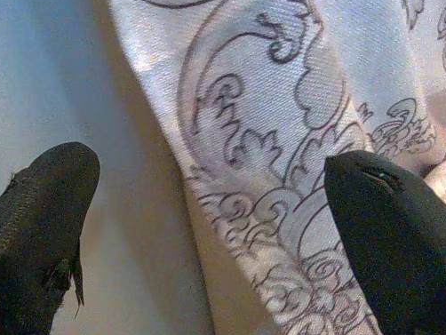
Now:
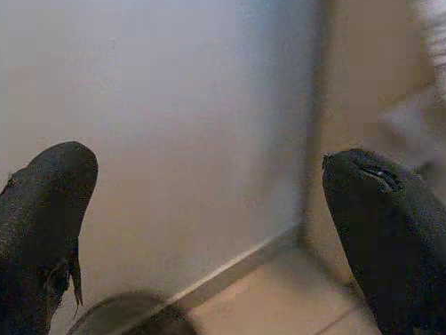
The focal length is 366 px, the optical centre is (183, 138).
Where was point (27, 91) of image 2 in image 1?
out of view
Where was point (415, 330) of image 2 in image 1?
on the gripper
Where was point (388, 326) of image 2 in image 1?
on the gripper
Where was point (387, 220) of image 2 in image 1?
on the gripper
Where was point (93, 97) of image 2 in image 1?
out of view
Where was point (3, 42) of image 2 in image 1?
out of view
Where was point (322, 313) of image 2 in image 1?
out of view
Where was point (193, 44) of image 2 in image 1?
hidden
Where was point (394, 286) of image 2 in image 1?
on the gripper
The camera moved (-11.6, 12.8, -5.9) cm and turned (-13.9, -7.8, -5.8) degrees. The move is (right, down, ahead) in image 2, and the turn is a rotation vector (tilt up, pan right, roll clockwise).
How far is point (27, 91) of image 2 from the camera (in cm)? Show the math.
In image 1: out of view, so can't triangulate
Estimated depth ≈ 36.4 cm
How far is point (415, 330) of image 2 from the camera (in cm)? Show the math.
In image 1: it moves with the camera, so can't triangulate
Estimated depth ≈ 6.6 cm
